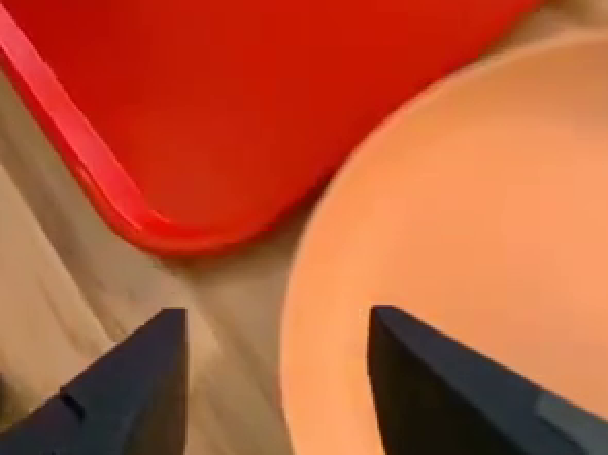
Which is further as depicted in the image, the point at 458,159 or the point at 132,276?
the point at 132,276

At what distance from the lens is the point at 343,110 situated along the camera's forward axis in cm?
34.1

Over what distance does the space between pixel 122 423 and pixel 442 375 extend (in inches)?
1.52

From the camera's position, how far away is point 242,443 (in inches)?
11.60

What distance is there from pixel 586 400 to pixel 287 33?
230 mm

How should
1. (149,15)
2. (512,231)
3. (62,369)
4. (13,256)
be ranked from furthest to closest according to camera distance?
(149,15)
(13,256)
(62,369)
(512,231)

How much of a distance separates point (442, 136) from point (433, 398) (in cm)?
23.2

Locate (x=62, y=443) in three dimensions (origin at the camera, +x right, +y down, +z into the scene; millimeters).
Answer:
(-22, 20, 60)

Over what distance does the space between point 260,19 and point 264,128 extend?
0.072 metres

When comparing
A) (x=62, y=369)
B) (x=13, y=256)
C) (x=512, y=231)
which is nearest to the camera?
(x=512, y=231)

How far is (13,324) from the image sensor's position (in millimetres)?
347

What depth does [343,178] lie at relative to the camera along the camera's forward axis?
11.37 inches

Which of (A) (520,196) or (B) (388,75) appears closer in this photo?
(A) (520,196)

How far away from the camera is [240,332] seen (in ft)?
1.029

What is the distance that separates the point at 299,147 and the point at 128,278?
4.38 inches

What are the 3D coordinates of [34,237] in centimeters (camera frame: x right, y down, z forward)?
(-15.4, 0.6, 36.6)

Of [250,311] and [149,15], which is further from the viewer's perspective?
[149,15]

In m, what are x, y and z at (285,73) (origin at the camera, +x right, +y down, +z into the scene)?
(-0.011, -0.083, 0.359)

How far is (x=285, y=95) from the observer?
13.92 inches

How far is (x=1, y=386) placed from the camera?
1.032ft

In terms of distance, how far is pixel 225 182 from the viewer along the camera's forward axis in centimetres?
34.3

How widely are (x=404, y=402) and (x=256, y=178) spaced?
25.4cm

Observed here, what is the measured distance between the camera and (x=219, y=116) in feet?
1.180
